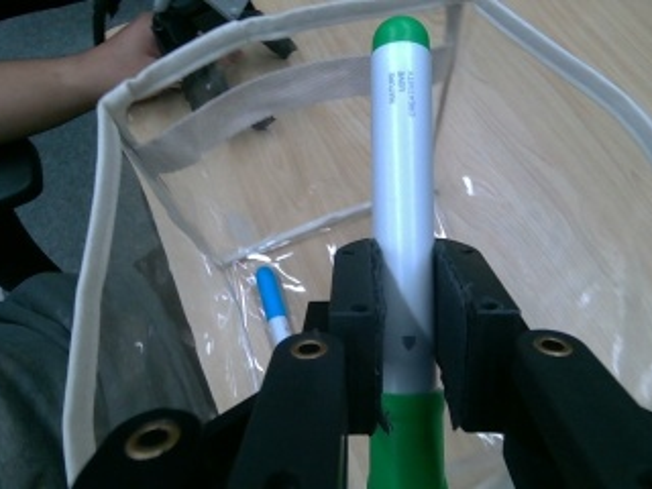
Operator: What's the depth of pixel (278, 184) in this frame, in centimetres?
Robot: 42.1 centimetres
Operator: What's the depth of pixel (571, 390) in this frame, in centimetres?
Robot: 5.8 centimetres
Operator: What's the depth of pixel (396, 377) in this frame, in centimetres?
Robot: 10.0 centimetres
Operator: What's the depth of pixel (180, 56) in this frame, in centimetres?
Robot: 21.3 centimetres
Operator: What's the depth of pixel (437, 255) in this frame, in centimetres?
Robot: 10.7 centimetres
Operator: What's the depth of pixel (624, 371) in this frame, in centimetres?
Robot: 31.9 centimetres
